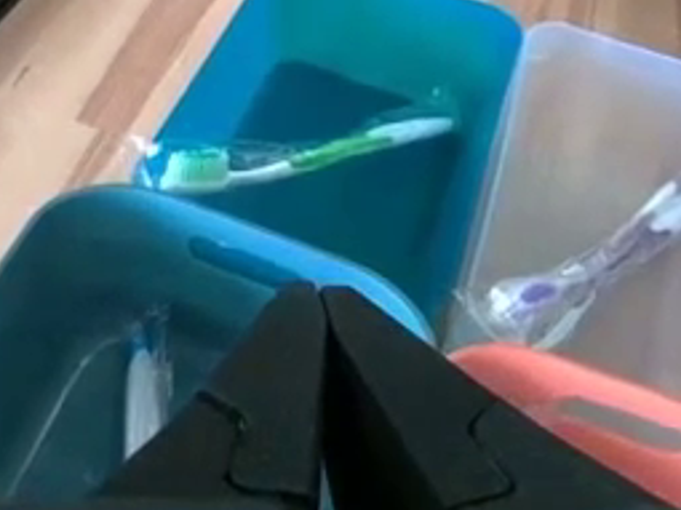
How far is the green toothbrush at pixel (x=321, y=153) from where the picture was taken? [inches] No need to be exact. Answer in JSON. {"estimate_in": 15}
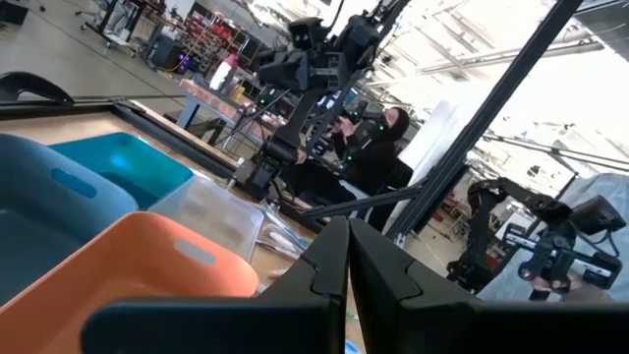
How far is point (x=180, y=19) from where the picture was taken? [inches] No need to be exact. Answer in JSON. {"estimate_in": 172}
